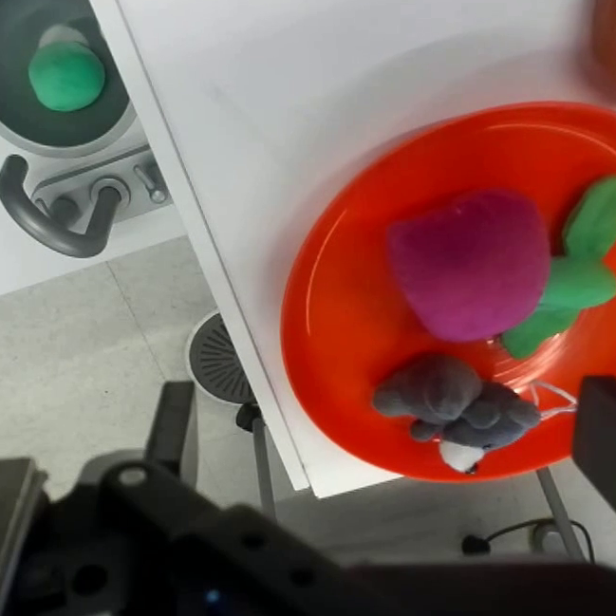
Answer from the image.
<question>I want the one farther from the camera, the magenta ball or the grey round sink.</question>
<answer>grey round sink</answer>
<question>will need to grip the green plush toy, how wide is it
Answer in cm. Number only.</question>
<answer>6.2</answer>
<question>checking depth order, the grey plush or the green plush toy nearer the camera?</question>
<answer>grey plush</answer>
